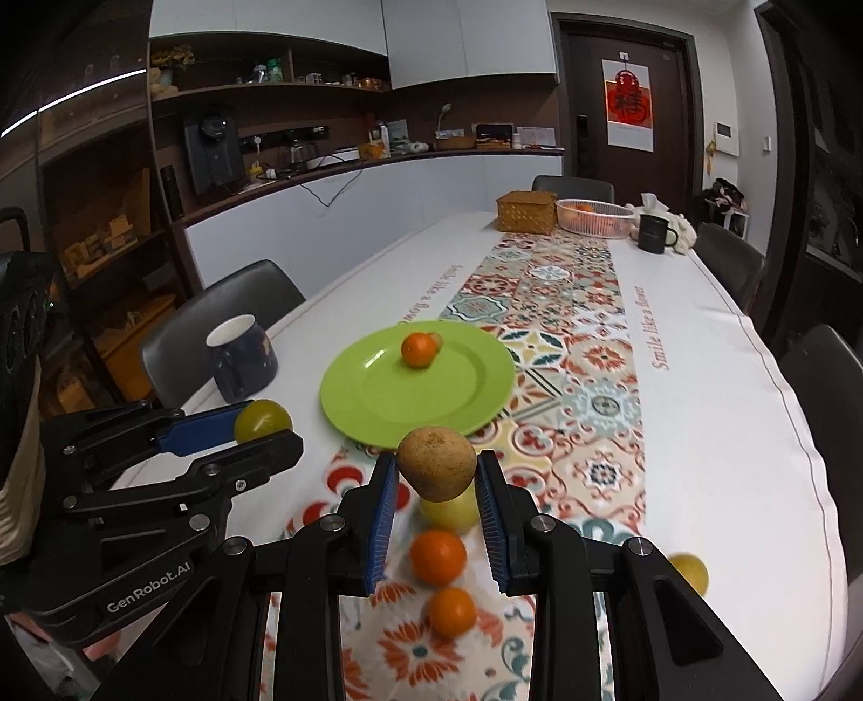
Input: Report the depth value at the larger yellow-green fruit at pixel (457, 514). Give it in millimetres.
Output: roughly 212 millimetres
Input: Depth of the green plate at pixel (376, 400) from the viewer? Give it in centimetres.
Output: roughly 36.0 centimetres
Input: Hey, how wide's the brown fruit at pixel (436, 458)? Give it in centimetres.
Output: roughly 2.4 centimetres
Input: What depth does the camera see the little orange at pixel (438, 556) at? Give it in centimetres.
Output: roughly 18.9 centimetres
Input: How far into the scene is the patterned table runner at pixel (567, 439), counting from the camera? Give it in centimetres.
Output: roughly 29.4 centimetres
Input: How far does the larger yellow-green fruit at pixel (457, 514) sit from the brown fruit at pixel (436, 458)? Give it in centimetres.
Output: roughly 12.8 centimetres
